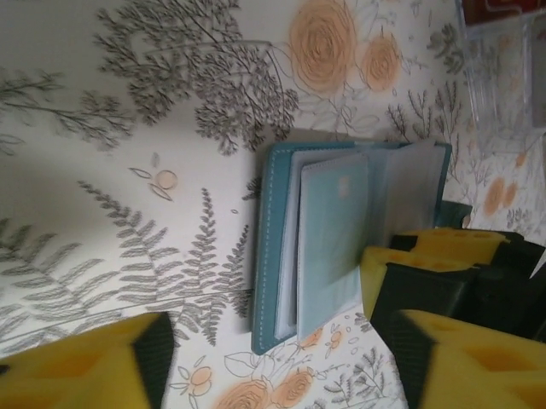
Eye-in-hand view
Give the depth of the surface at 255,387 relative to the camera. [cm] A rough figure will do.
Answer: 19 centimetres
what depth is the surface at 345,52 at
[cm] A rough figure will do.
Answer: 16 centimetres
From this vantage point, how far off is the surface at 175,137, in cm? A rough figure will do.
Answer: 12 centimetres
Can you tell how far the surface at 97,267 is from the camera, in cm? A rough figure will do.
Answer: 12 centimetres
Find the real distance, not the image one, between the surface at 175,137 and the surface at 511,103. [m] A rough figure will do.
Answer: 0.29 metres
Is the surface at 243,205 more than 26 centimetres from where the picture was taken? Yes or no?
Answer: no
